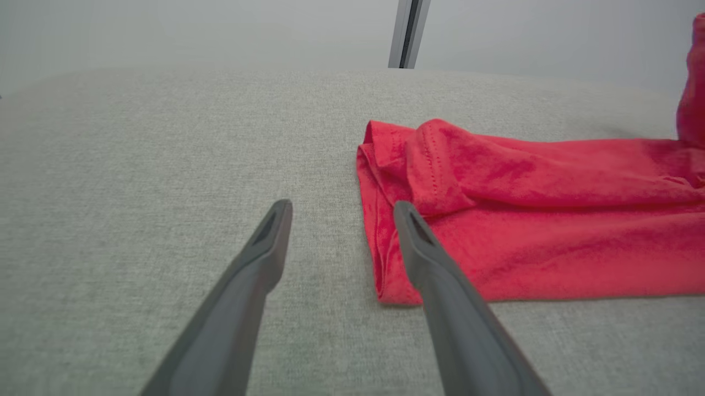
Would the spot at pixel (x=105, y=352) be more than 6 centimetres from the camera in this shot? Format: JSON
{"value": true}
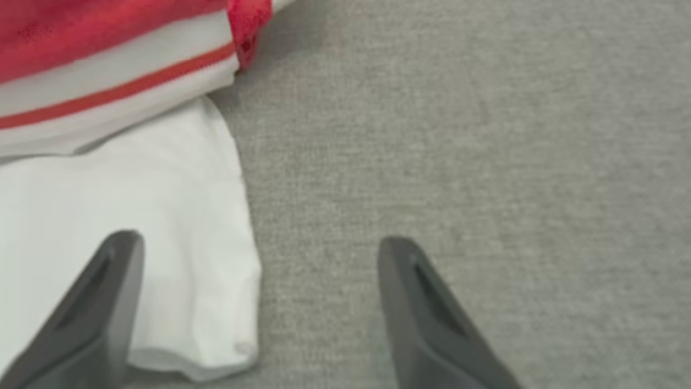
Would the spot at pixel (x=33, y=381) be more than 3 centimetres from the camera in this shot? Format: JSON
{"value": true}
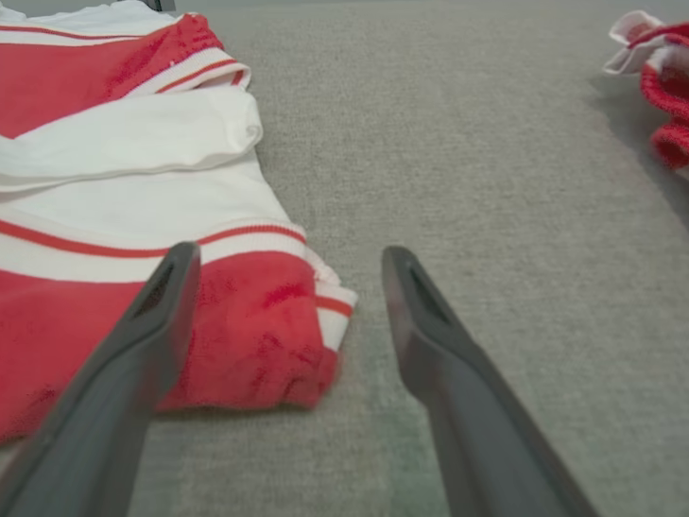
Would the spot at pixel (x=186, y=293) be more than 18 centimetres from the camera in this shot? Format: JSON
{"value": false}
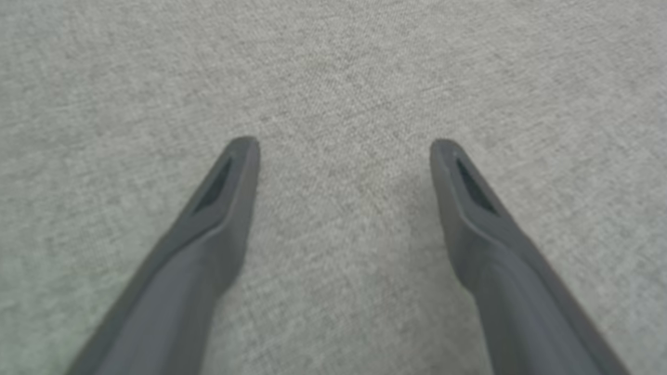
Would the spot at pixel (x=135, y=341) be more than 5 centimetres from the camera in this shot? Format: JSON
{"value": true}
